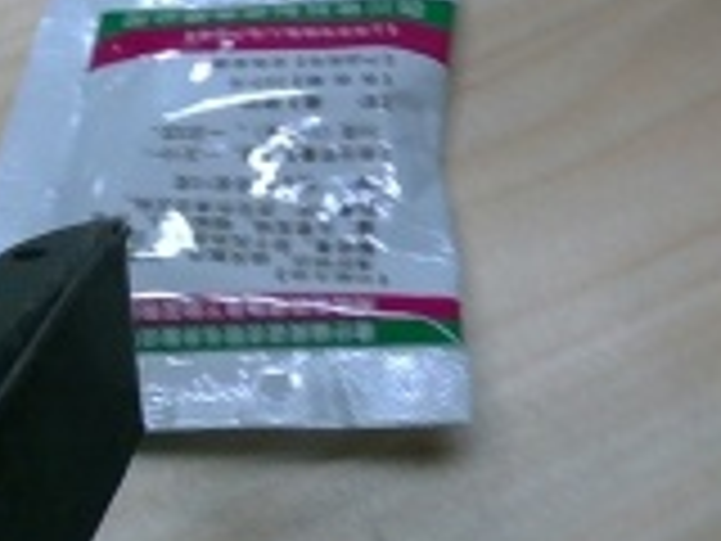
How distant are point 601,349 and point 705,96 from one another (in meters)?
0.048

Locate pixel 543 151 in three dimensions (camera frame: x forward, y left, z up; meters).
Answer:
(0.150, -0.029, 0.019)

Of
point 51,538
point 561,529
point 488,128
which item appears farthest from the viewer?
point 488,128

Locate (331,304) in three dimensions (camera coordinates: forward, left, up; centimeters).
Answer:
(13.1, 0.4, -0.4)

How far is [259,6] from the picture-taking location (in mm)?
160

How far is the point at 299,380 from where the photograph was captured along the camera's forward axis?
0.128 m

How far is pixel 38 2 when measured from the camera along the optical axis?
0.167 meters

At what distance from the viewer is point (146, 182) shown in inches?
5.60

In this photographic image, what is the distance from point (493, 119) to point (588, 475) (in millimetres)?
57

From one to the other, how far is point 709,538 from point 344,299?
5.6 cm

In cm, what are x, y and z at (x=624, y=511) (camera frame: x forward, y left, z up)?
(12.6, -3.4, -3.1)

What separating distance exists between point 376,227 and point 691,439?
5.1cm

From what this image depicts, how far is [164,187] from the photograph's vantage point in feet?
0.464

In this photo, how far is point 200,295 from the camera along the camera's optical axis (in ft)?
0.435

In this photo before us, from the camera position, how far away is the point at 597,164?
14.9 cm

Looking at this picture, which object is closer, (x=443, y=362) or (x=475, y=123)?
(x=443, y=362)

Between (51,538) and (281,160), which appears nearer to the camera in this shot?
(51,538)

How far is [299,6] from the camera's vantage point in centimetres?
15.9

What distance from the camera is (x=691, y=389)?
13.3 cm

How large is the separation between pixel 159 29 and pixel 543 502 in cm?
9.4

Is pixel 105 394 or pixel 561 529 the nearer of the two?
pixel 105 394

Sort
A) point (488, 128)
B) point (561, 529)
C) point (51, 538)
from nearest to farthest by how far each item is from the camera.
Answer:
1. point (51, 538)
2. point (561, 529)
3. point (488, 128)
